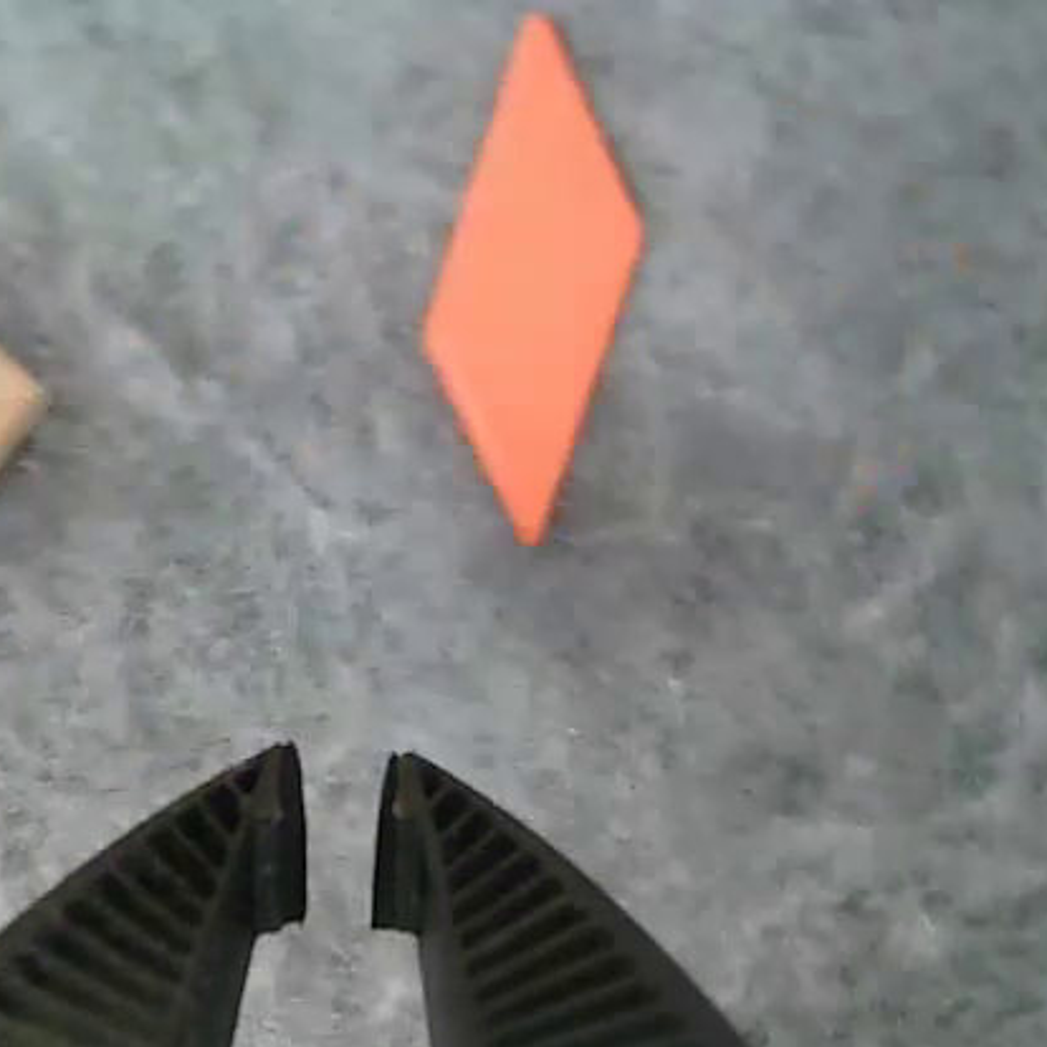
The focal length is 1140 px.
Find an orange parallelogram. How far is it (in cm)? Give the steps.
Position in the image: (529, 266)
Opposite edges: (446, 251), (624, 310)
Apparent span = sqrt((624 - 446)^2 + (310 - 251)^2) = 188 px
True span: about 2.8 cm
Distance from the camera = focal length * true span / apparent span = 1140 * 2.8 / 188 = 17.0 cm
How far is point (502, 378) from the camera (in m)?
0.167
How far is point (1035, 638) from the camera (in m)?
0.183
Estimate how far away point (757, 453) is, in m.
0.178
